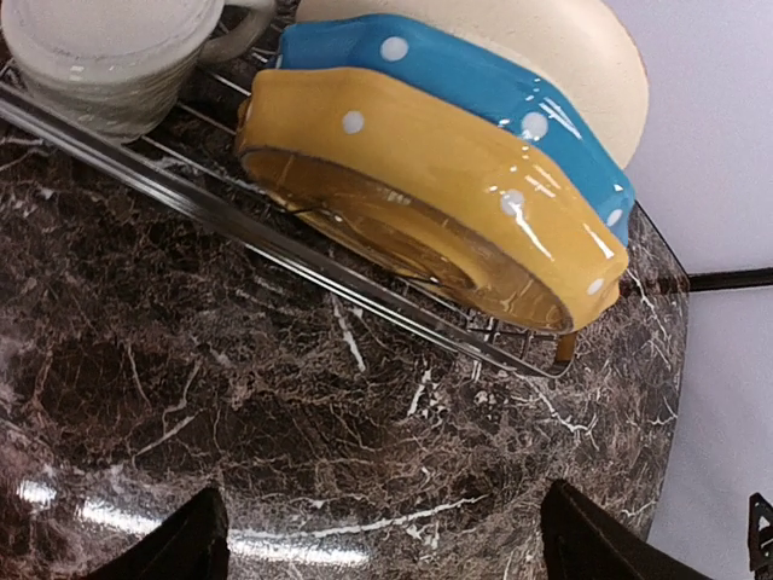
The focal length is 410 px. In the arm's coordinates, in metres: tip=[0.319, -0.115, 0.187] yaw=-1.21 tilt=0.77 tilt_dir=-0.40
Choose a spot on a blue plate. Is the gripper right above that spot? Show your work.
Blue plate: at (433, 61)
Where the gripper would land: (227, 408)
Gap right in the picture ≈ 0.015 m
Gap up in the picture ≈ 0.122 m
Picture right, in the arm's axes = (cos(yaw), sin(yaw)) = (cos(-1.21), sin(-1.21)) = (0.353, -0.936)
Picture up, in the arm's axes = (-sin(yaw), cos(yaw)) = (0.936, 0.353)
Move = gap right * picture right + gap up * picture up = 0.015 * (0.353, -0.936) + 0.122 * (0.936, 0.353) = (0.119, 0.029) m
New position = tip + move = (0.319, -0.115) + (0.119, 0.029) = (0.438, -0.086) m
Distance to move = sqrt(0.119^2 + 0.029^2) = 0.122 m
Lined up (within 0.02 m)? 0.122 >= 0.02, so no
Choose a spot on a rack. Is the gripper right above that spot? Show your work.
Rack: at (160, 166)
Where the gripper would land: (227, 408)
Gap right in the picture ≈ -0.048 m
Gap up in the picture ≈ 0.147 m
Picture right, in the arm's axes = (cos(yaw), sin(yaw)) = (cos(-1.21), sin(-1.21)) = (0.353, -0.936)
Picture up, in the arm's axes = (-sin(yaw), cos(yaw)) = (0.936, 0.353)
Move = gap right * picture right + gap up * picture up = -0.048 * (0.353, -0.936) + 0.147 * (0.936, 0.353) = (0.121, 0.097) m
New position = tip + move = (0.319, -0.115) + (0.121, 0.097) = (0.440, -0.018) m
Distance to move = sqrt(0.121^2 + 0.097^2) = 0.155 m
Lined up (within 0.02 m)? 0.155 >= 0.02, so no
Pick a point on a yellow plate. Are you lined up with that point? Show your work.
Yellow plate: at (447, 199)
Where the gripper would land: (227, 408)
Gap right in the picture ≈ 0.018 m
Gap up in the picture ≈ 0.079 m
Picture right, in the arm's axes = (cos(yaw), sin(yaw)) = (cos(-1.21), sin(-1.21)) = (0.353, -0.936)
Picture up, in the arm's axes = (-sin(yaw), cos(yaw)) = (0.936, 0.353)
Move = gap right * picture right + gap up * picture up = 0.018 * (0.353, -0.936) + 0.079 * (0.936, 0.353) = (0.080, 0.011) m
New position = tip + move = (0.319, -0.115) + (0.080, 0.011) = (0.399, -0.104) m
Distance to move = sqrt(0.080^2 + 0.011^2) = 0.081 m
Lined up (within 0.02 m)? 0.081 >= 0.02, so no
